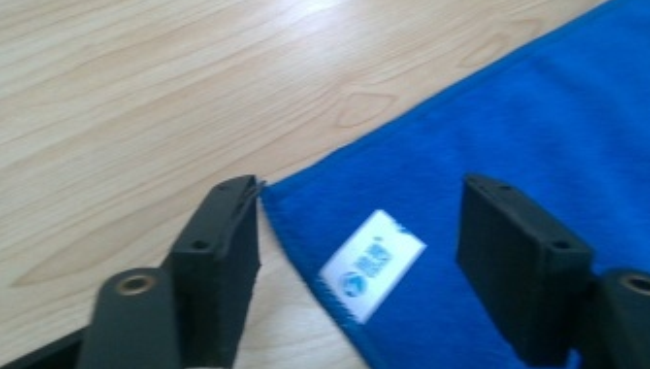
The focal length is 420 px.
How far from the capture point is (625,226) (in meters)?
0.16

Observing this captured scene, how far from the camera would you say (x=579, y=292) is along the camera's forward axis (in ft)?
0.24

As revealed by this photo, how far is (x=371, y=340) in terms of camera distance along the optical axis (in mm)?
132

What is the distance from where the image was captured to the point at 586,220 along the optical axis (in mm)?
158

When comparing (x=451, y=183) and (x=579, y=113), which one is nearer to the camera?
(x=451, y=183)

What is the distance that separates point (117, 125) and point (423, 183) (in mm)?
123

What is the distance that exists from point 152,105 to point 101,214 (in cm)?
5.1

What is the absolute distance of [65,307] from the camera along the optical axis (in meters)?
0.13

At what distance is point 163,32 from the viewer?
0.19 meters

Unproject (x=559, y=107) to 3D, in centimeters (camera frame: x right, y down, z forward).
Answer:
(10.3, -3.4, 18.6)

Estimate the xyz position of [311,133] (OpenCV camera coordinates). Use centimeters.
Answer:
(-0.6, -2.1, 17.1)

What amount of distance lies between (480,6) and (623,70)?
0.07m

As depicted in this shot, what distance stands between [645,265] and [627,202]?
0.083 feet

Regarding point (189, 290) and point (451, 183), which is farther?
point (451, 183)

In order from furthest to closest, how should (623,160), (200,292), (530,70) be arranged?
(530,70), (623,160), (200,292)

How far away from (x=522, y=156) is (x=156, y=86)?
15.5 cm

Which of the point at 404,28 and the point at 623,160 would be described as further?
the point at 404,28

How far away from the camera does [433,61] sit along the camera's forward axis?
0.648 feet

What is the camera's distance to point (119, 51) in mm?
186

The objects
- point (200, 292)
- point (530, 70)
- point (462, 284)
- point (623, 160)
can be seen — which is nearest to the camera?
point (200, 292)

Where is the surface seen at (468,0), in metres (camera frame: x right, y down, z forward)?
(0.075, -0.097, 0.222)

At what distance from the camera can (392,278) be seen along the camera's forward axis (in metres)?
0.14

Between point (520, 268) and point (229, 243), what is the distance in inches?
2.09
